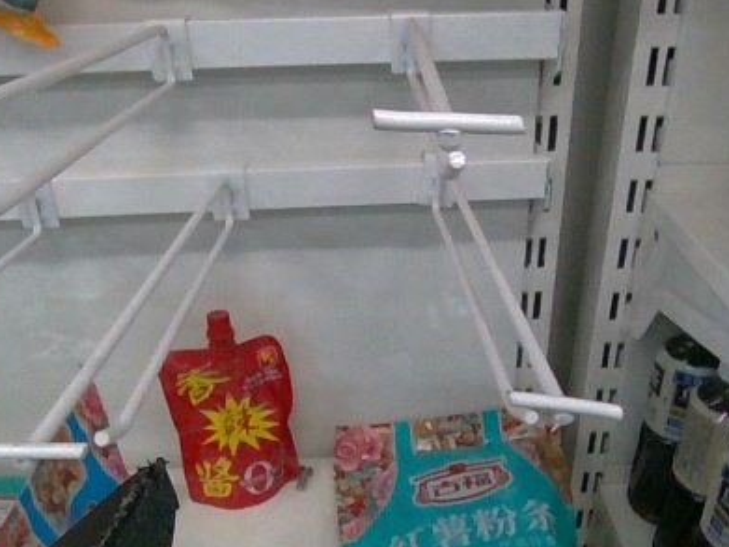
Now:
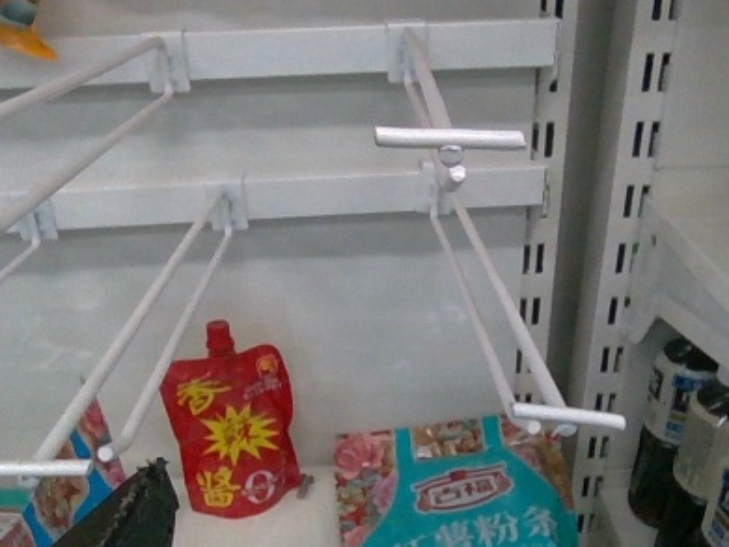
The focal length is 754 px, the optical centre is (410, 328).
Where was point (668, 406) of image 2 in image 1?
[668, 402]
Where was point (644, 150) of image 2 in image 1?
[647, 145]
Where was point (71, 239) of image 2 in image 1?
[73, 228]
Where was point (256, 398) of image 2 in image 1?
[256, 389]
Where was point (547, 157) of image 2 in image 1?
[550, 151]
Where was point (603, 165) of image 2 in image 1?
[606, 160]
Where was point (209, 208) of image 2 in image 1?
[210, 197]
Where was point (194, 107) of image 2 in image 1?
[197, 96]
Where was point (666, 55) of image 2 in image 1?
[671, 49]
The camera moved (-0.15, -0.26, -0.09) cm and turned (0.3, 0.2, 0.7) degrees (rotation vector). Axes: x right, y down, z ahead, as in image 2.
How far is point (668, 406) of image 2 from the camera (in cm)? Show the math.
Same point in image 1: (668, 402)
Lens distortion: small
Without the rotation = (668, 402) rotated by (-0.3, -0.2, -0.7) degrees = (666, 403)
Parallax in y = 403 - 406 = -3 px, too small to triangulate
Depth by eye ≈ 62.2 cm
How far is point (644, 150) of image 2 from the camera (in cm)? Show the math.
Same point in image 1: (647, 145)
Lens distortion: small
Without the rotation = (647, 145) rotated by (-0.3, -0.2, -0.7) degrees = (642, 147)
Parallax in y = 147 - 150 = -3 px, too small to triangulate
Depth by eye ≈ 57.1 cm
